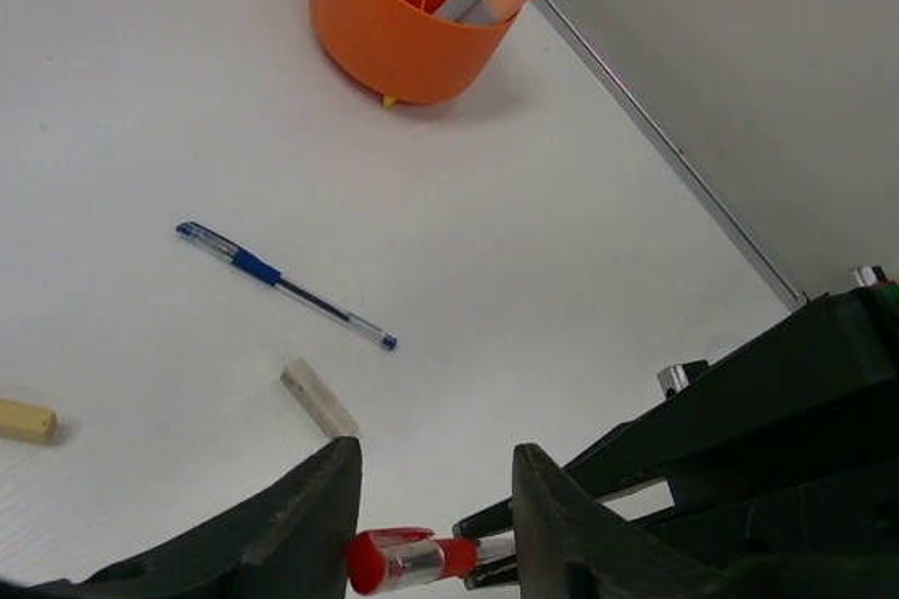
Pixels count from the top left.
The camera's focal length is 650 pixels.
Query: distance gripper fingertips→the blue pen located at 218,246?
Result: It measures 0.294 m.
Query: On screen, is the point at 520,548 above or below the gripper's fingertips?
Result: In the image, the point at 520,548 is below the gripper's fingertips.
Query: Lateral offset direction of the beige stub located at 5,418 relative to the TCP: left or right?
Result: From what I can see, left.
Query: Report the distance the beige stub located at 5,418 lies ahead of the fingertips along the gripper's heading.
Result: 0.090 m or so.
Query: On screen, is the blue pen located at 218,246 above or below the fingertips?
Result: In the image, the blue pen located at 218,246 is above the fingertips.
